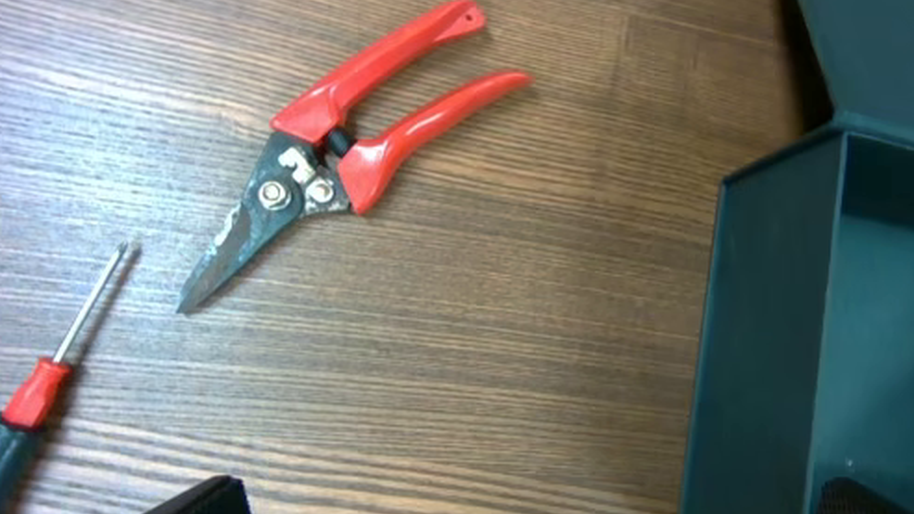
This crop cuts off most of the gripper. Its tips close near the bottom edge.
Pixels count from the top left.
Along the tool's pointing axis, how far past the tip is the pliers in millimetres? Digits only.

169

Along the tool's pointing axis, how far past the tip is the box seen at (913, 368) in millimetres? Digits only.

188

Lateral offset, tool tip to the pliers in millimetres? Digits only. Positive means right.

-86

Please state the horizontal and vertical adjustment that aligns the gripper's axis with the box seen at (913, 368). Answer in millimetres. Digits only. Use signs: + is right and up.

[+193, -97]

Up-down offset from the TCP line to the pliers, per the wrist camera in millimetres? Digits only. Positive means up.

+9

